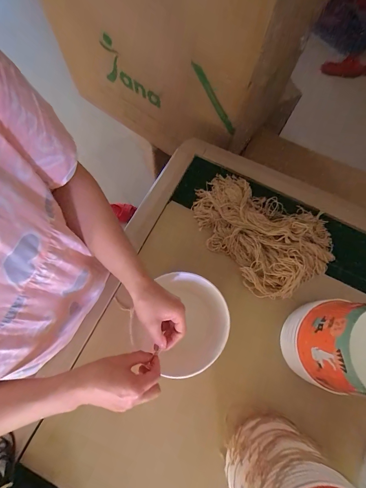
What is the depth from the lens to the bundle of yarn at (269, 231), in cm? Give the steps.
Opposite edges: (214, 177), (311, 279)
Real size across the line of sight ≈ 31.2 cm
Apparent size = √((311 - 214)² + (279 - 177)²) = 141 px
Focal length ≈ 270 px
Depth = focal length × real size / apparent size = 270 × 31.2 / 141 = 59.7 cm
